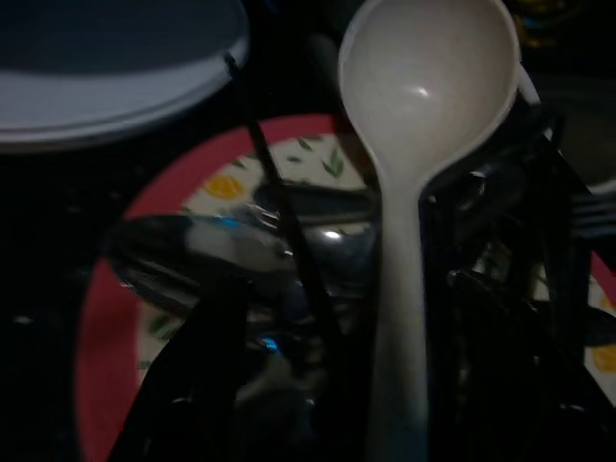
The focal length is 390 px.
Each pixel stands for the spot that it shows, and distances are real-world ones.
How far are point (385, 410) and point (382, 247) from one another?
2.27 inches

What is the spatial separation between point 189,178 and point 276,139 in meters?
0.047

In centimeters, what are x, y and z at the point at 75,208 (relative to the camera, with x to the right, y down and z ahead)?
(-9.7, -0.9, 15.9)

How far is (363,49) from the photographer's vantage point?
0.172 metres

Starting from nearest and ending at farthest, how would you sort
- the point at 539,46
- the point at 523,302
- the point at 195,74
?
1. the point at 523,302
2. the point at 195,74
3. the point at 539,46

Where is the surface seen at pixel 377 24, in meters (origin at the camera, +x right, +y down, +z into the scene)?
(0.029, -0.090, 0.170)

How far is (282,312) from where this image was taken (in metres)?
0.126

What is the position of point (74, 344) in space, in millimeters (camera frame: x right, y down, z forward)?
(-78, 37, 127)

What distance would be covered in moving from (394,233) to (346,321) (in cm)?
3.7

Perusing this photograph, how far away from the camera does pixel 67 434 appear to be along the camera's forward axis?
4.45 inches

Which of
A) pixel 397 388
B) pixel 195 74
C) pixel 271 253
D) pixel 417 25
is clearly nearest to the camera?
pixel 397 388

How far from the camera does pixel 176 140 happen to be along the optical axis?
0.193m

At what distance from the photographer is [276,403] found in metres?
0.115

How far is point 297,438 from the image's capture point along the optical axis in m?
0.110

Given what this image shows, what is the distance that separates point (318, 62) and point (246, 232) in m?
0.125

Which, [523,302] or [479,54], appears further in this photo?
[479,54]

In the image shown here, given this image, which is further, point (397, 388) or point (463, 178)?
point (463, 178)

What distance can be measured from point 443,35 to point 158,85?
140 mm

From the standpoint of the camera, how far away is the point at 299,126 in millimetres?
194

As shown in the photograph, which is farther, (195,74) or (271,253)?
(195,74)

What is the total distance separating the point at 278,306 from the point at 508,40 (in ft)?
0.461

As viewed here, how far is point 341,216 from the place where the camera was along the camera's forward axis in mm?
159

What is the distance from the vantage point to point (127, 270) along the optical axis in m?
0.127
